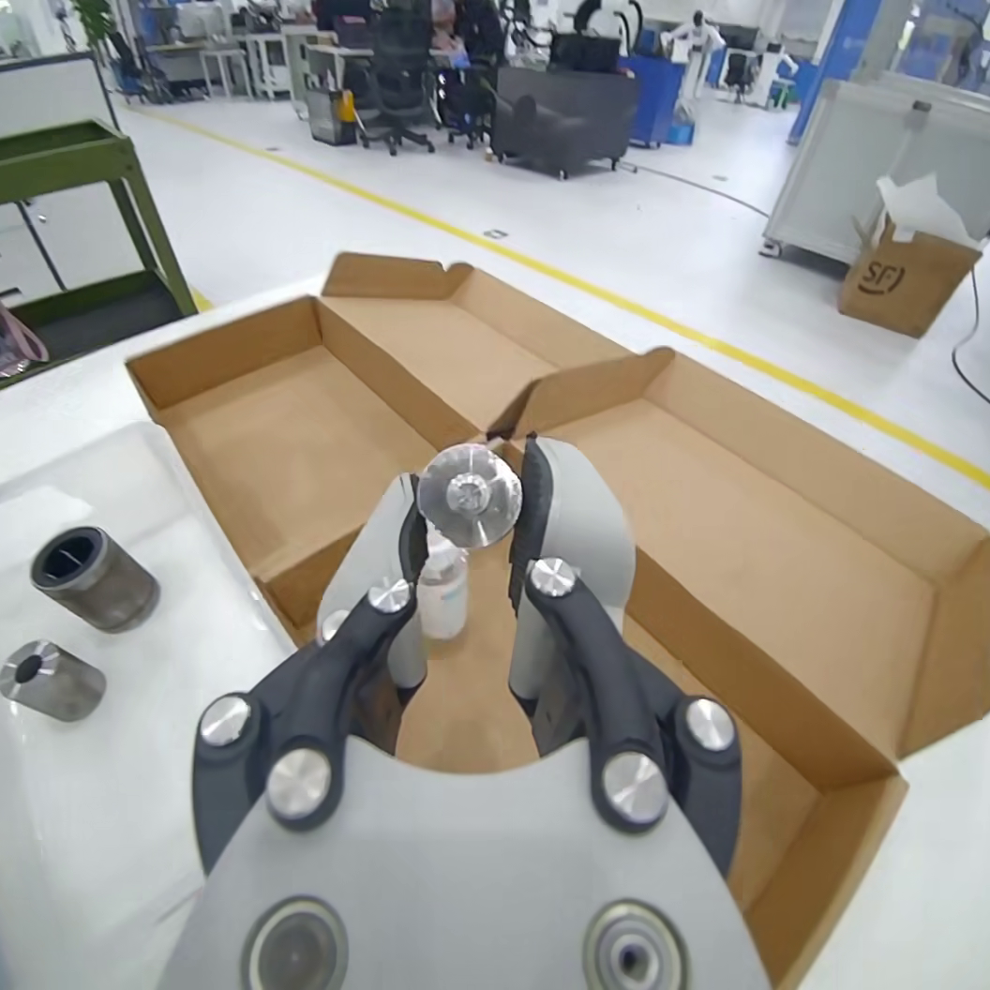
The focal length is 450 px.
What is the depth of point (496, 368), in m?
0.490
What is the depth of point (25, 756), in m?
0.266
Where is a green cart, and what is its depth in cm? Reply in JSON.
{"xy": [28, 178], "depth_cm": 58.9}
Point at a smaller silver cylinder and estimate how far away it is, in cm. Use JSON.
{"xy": [52, 680], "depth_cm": 25.9}
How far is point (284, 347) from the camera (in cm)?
53.9
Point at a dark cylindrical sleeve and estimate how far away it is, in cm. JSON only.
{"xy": [96, 578], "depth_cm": 28.6}
